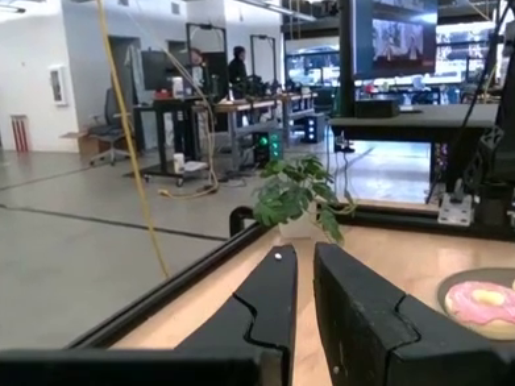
Prompt: To grab the pink donut, should the gripper head right or left in the camera's view?
Response: Right

Prompt: If the gripper slid straight sideways into the pink donut, which side of the pink donut, as the camera sees it, would not take the hit, right or left?
Response: Right

